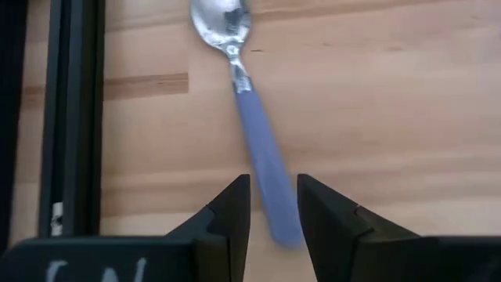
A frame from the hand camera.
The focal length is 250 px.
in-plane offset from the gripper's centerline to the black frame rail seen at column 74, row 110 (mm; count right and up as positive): [-112, +24]
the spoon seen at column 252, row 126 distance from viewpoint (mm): 142
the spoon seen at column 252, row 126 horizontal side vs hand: left
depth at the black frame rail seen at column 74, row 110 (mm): 144
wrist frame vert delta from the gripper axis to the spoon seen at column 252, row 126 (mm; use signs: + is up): +16
